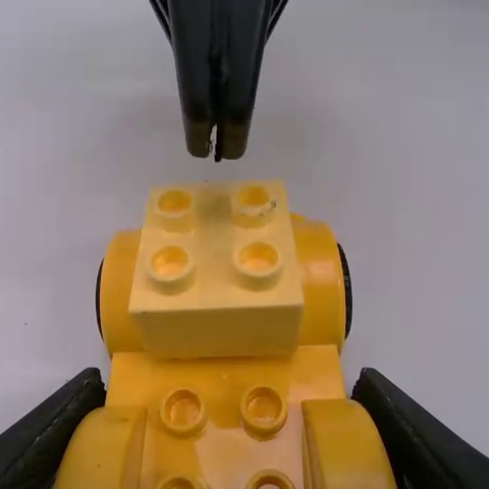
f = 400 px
how far apart the paler yellow four-stud block seen at (218, 333) and the black-rimmed wheel seen at (343, 289)
Measure in mm. 30
Planning a pinch grasp on the paler yellow four-stud block seen at (218, 333): how wide is it (mm)? 32
Could you estimate how far the black-rimmed wheel seen at (343, 289) is from the camera (mm)? 88
